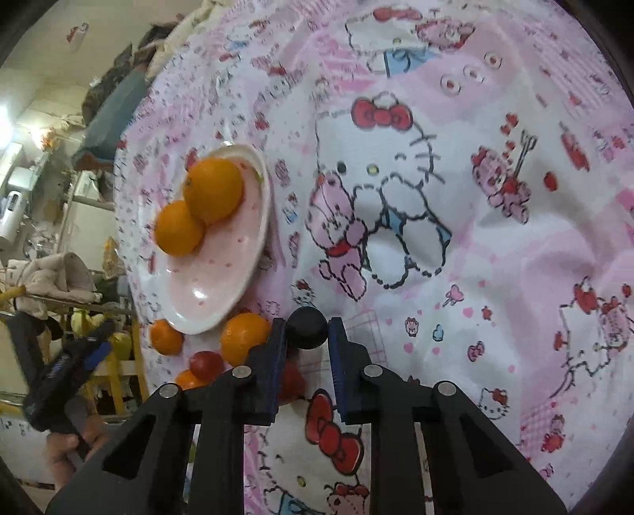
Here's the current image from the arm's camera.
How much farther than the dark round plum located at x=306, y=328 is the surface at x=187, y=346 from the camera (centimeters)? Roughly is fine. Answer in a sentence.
The difference in camera distance, the surface at x=187, y=346 minus the dark round plum located at x=306, y=328, is 12 cm.

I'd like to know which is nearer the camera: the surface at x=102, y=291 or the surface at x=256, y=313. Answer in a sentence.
Of the surface at x=256, y=313 and the surface at x=102, y=291, the one nearer the lens is the surface at x=256, y=313.

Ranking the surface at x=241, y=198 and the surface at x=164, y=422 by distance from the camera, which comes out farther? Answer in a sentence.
From the camera's viewpoint, the farther of the surface at x=241, y=198 and the surface at x=164, y=422 is the surface at x=241, y=198.

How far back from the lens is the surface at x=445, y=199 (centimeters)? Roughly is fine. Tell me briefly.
The depth of the surface at x=445, y=199 is 12 cm.

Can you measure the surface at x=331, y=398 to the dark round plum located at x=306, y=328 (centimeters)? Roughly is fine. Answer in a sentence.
Going straight from the surface at x=331, y=398 to the dark round plum located at x=306, y=328 covers 6 cm.

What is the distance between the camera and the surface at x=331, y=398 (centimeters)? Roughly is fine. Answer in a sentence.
The surface at x=331, y=398 lies at roughly 13 cm from the camera.

